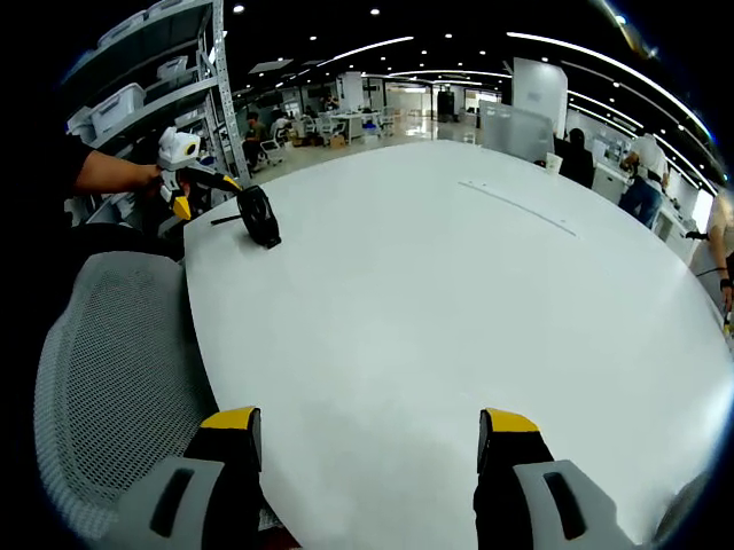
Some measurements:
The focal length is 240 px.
Please tell me whether the spot at pixel <272, 152> or the tape measure seen at <260, 213> is farther from the camera.
Answer: the spot at pixel <272, 152>
Depth-wise, the spot at pixel <350, 135> or the spot at pixel <334, 323>: which comes first?
Answer: the spot at pixel <334, 323>
The spot at pixel <244, 390> is it farther from camera than the spot at pixel <362, 119>? Reply YES or NO.
Answer: NO
How far does the spot at pixel <533, 377> lie from the point of view of this shot? (Unit: centimeters)
Answer: about 16.7 cm
50 cm — is the spot at pixel <288, 298> closer than that to the camera? Reply YES or NO.
Answer: YES
